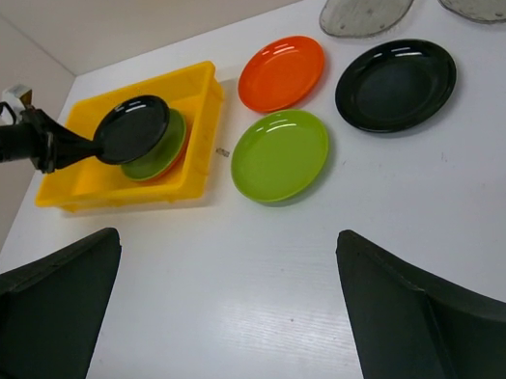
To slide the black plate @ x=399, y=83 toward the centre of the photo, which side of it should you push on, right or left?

right

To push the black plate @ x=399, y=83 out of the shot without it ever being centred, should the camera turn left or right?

left

